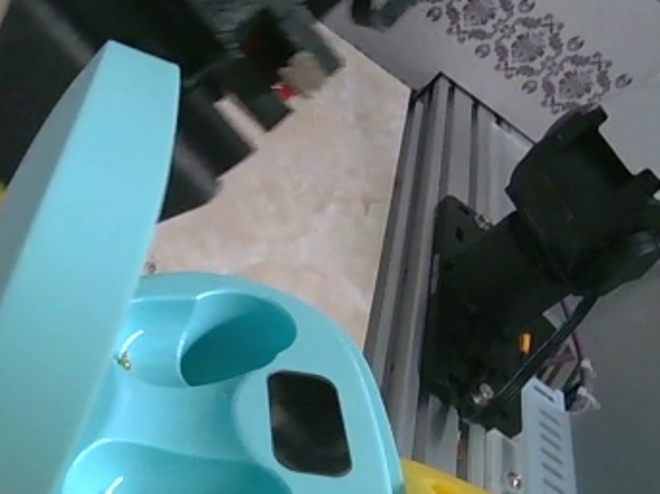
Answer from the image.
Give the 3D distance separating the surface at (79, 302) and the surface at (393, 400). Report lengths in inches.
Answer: 15.7 in.
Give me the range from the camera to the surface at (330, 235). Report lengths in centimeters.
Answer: 49.3 cm.
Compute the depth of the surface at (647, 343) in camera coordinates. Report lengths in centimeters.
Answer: 67.4 cm.
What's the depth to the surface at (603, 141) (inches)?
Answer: 17.8 in.
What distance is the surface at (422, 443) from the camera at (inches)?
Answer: 16.8 in.
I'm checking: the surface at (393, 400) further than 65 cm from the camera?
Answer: No.
